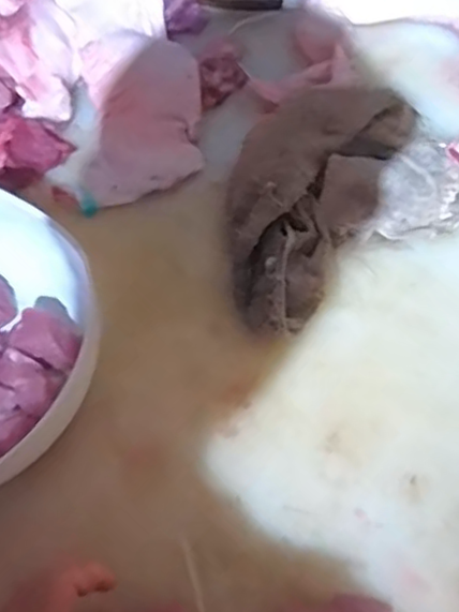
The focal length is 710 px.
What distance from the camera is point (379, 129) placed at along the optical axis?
22.57 inches

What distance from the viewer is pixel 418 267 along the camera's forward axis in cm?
58.3

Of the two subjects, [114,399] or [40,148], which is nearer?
[114,399]

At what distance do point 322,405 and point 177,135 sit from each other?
0.27m

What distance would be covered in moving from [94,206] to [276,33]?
247 millimetres

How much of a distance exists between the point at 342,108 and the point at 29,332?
0.993ft

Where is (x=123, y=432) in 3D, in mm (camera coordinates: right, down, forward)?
(-80, 96, 544)

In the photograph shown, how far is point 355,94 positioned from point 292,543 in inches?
13.96

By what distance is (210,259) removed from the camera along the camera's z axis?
0.60 meters

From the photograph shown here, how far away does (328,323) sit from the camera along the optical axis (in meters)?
0.56

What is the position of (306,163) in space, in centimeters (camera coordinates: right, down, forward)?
(6.1, -11.2, 56.2)

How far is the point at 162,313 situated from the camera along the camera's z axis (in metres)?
0.58

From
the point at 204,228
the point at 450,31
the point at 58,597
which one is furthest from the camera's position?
the point at 450,31

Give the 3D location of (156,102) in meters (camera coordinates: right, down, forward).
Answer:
(-0.063, -0.176, 0.621)

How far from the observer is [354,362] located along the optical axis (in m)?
0.55

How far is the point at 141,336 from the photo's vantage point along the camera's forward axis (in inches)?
22.51

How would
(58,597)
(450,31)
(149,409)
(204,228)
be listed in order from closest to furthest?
1. (58,597)
2. (149,409)
3. (204,228)
4. (450,31)

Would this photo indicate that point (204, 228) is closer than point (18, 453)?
No

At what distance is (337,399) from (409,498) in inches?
3.54

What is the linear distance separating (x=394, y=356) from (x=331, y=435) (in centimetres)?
8.0

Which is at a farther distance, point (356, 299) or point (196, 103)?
point (196, 103)

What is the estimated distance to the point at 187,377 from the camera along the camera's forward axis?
55.8cm

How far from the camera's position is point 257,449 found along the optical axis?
53.7 centimetres
